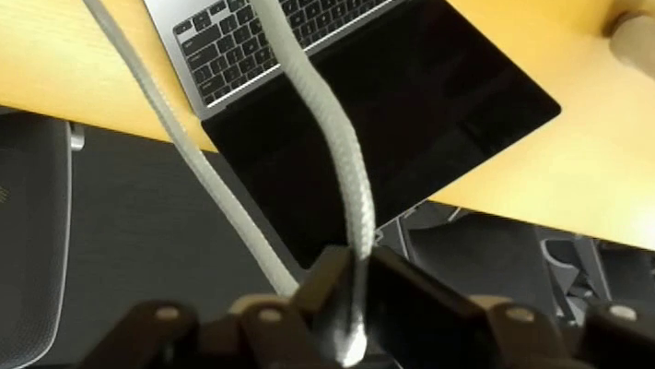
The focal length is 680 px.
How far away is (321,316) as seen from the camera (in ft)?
0.427

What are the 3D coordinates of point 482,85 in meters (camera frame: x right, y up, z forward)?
(0.152, 0.099, 0.706)

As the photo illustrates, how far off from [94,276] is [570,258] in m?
1.412

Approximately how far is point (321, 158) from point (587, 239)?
1.115 m

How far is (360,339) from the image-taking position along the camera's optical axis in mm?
121

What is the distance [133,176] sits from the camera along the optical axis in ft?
6.397

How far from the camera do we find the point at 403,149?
2.227 ft

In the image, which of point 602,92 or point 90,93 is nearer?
point 90,93

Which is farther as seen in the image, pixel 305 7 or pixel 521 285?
pixel 521 285

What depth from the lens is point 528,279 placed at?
1.313 meters

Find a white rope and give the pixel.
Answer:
[323,100]

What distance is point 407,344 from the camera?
14.2 centimetres

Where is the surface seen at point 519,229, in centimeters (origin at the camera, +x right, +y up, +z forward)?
(37.0, -8.8, 139.4)

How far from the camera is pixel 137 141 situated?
6.159 ft

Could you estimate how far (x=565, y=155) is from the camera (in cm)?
125.2

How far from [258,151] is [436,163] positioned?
0.581 feet

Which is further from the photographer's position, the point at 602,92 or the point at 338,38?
the point at 602,92

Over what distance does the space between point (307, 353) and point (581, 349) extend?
0.160ft
